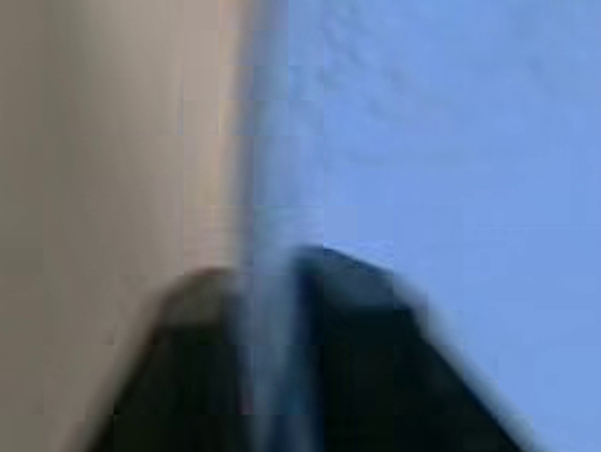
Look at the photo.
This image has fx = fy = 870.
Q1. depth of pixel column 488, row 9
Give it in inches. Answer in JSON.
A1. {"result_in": 5.1}

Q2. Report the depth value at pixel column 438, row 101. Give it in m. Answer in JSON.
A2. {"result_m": 0.123}

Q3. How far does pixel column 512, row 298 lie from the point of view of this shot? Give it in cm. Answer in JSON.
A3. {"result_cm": 12.1}

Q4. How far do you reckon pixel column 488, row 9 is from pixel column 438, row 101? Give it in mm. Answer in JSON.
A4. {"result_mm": 18}

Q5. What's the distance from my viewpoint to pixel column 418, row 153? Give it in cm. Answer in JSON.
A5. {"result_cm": 11.9}

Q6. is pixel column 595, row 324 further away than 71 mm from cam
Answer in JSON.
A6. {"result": true}

